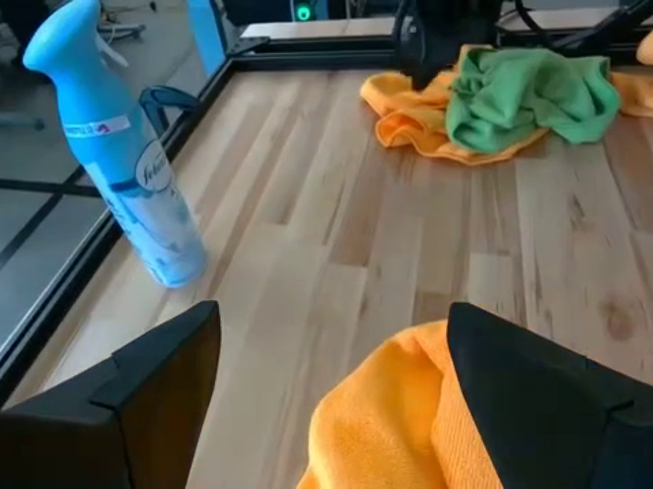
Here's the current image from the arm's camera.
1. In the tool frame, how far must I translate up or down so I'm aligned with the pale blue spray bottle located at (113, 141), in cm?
Go 2.1 centimeters up.
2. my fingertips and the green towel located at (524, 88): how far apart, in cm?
It measures 44.2 centimeters.
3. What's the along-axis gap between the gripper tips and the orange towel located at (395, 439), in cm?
That'd be 11.1 centimeters.
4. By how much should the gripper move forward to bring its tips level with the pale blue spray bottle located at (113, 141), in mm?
Estimated 214 millimeters.
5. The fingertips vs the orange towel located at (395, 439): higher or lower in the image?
In the image, the fingertips appear higher than the orange towel located at (395, 439).
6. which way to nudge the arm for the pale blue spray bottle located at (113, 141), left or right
Easy: left.
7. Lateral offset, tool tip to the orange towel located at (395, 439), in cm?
Should be 4.7 centimeters right.
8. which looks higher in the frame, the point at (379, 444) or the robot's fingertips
The robot's fingertips are higher in the frame.
